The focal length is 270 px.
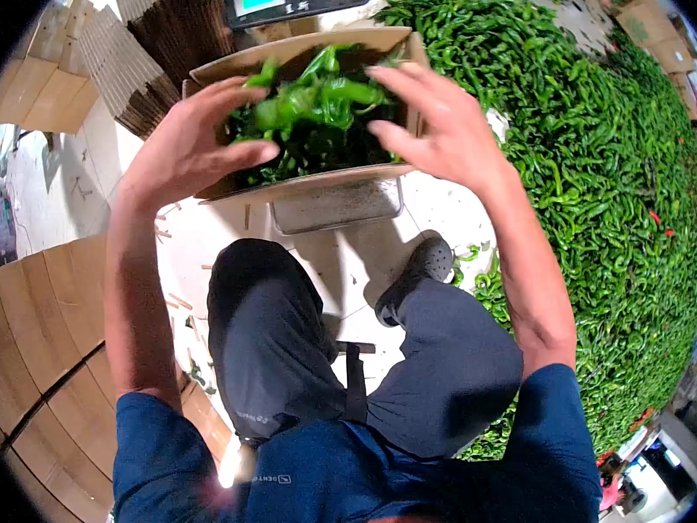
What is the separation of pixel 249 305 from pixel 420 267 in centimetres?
46.6

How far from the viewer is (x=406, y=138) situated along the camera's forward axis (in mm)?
223

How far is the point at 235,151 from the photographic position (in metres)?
0.192

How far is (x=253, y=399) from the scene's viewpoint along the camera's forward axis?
0.296 m

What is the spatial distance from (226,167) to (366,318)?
608mm

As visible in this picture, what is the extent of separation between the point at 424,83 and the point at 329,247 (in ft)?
1.681

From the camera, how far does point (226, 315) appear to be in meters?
0.284

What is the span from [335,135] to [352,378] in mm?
410

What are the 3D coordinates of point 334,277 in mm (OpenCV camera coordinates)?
(-37, 42, 696)

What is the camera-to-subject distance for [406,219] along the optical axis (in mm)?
671

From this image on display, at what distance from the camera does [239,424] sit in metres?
0.328

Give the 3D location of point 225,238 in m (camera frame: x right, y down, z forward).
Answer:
(-0.333, -0.062, 0.667)

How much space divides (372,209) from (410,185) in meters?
0.154

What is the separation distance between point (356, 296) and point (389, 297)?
91 millimetres

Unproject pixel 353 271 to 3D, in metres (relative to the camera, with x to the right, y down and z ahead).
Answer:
(0.014, 0.026, 0.701)

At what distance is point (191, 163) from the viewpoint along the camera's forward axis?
16.6cm

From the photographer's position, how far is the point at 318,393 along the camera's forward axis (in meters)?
0.354

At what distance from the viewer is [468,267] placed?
0.702 m
